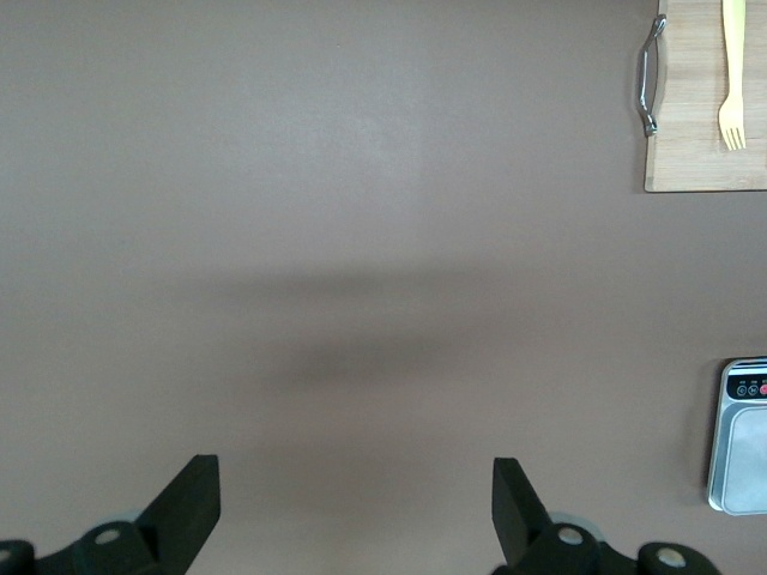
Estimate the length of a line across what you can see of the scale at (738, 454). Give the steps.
Actual size: about 19.6 cm
Opposite edges: (737, 359), (737, 514)
Apparent size = 514 - 359 = 155 px
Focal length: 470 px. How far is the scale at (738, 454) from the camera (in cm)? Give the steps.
Distance from the camera = focal length * actual size / apparent size = 470 * 19.6 / 155 = 59.4 cm
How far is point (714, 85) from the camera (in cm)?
48.7
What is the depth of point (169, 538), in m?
0.117
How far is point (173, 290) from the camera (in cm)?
49.9
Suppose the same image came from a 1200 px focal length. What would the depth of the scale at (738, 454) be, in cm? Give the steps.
Distance from the camera = focal length * actual size / apparent size = 1200 * 19.6 / 155 = 151.7 cm
